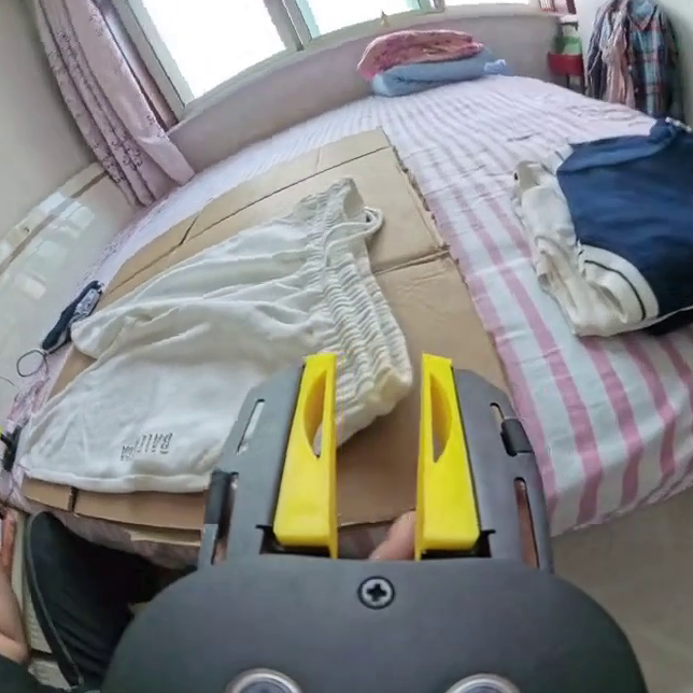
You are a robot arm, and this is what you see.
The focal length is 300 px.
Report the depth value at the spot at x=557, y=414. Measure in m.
about 0.262 meters
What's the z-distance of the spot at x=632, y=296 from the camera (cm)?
about 23.4 centimeters
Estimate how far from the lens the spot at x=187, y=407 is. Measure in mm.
about 447 millimeters
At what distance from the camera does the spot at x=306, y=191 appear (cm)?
about 88.8 centimeters
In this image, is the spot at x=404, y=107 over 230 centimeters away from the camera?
no
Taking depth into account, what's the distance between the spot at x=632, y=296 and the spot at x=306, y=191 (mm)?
about 895 millimeters
